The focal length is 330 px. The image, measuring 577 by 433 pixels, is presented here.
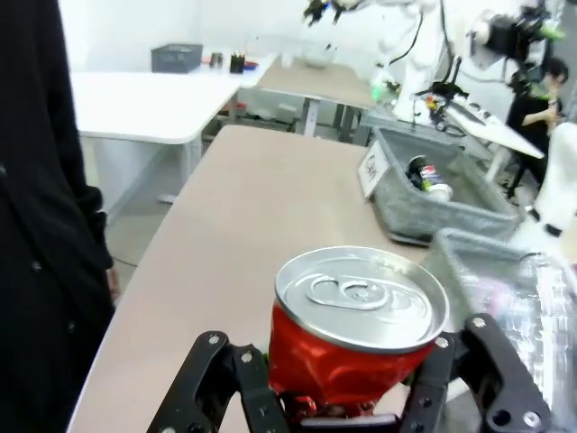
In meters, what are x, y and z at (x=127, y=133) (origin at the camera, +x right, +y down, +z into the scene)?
(-0.373, -0.202, 0.677)

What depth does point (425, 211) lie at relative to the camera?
44.3cm

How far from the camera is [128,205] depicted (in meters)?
1.875

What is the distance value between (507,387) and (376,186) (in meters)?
0.504

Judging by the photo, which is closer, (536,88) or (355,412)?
(355,412)

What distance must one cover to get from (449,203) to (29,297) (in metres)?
0.537

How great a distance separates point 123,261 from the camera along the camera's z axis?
1529mm

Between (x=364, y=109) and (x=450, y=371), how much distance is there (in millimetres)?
1613

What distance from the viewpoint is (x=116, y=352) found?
0.906 ft

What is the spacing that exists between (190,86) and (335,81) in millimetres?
1030

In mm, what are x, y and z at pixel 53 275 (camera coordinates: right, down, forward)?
(-259, 60, 292)

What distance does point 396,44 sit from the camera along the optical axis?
6.876 ft

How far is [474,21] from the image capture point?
41.6cm

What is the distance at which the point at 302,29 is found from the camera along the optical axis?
2.473 m

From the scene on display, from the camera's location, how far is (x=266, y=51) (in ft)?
8.688

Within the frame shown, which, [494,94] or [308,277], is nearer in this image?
[308,277]

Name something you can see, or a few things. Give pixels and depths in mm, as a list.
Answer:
- red can (356,328): 84 mm

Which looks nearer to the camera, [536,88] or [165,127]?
[536,88]
